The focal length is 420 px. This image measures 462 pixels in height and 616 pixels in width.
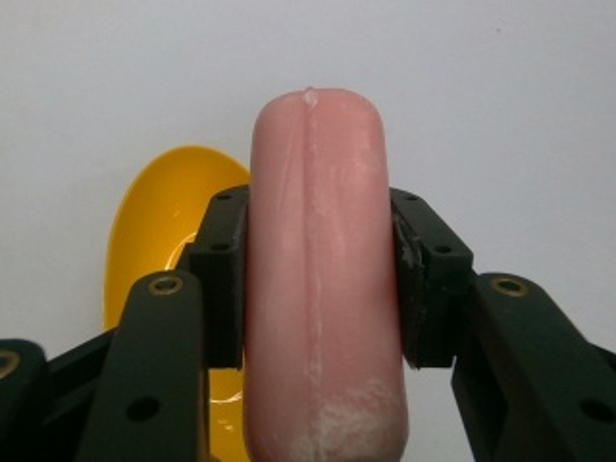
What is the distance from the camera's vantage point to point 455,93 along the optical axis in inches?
10.86

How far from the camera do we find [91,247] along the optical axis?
0.684 feet

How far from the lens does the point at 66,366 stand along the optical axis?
0.066 metres

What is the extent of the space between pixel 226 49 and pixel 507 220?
203 mm

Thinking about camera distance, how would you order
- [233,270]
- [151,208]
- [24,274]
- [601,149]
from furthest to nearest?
[601,149] > [24,274] > [151,208] > [233,270]

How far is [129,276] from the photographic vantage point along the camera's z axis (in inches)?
6.38

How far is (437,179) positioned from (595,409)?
204 mm

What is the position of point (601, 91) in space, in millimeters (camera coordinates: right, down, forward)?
(197, -94, 289)

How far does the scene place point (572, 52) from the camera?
0.302m

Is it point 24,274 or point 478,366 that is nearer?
point 478,366

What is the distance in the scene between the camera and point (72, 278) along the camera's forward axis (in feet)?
0.658

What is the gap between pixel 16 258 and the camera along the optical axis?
0.201 m

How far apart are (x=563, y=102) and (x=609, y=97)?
34 mm

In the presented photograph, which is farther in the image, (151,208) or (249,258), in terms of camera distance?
(151,208)

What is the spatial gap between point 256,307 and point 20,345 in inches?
1.58

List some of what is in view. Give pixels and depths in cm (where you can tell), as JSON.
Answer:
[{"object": "yellow dish", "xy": [168, 222], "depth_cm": 18.0}, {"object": "pink sausage", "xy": [316, 268]}]

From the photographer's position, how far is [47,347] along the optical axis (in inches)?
7.35

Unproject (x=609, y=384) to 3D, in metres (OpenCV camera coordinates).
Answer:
(0.039, 0.020, 0.056)
